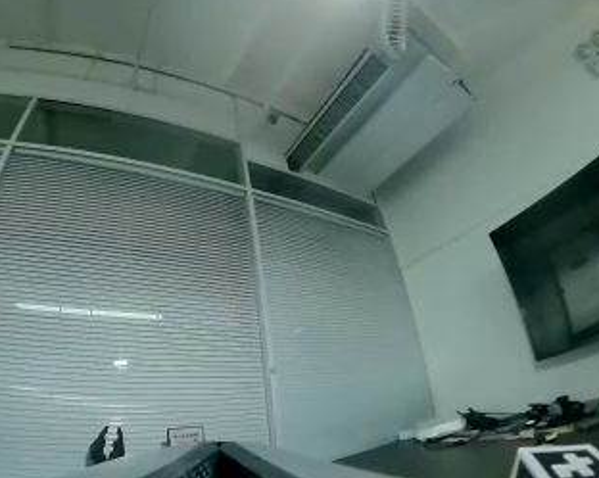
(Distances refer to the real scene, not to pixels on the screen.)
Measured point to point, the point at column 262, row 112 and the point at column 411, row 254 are 1.54 meters apart.
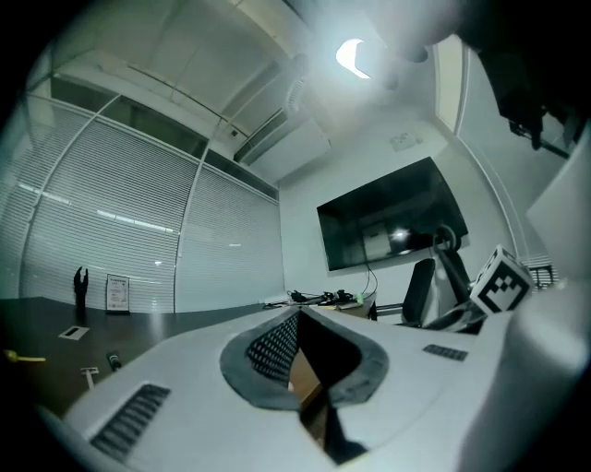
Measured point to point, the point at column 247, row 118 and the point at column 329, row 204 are 1.92 meters apart.
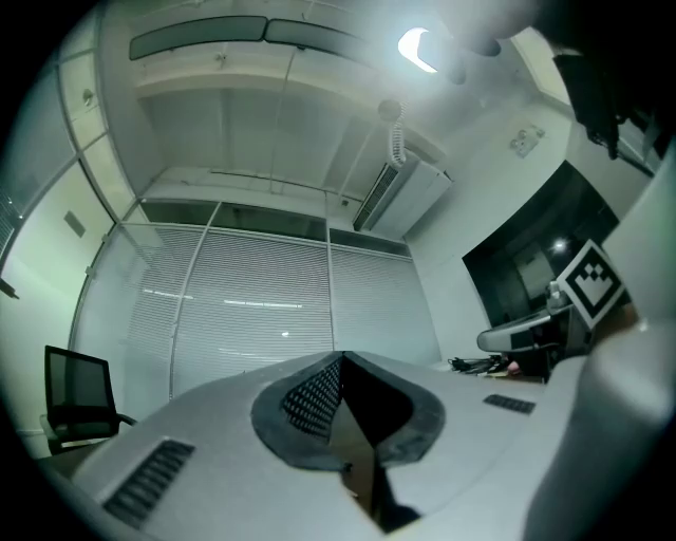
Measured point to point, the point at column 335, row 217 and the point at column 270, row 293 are 1.32 meters apart.
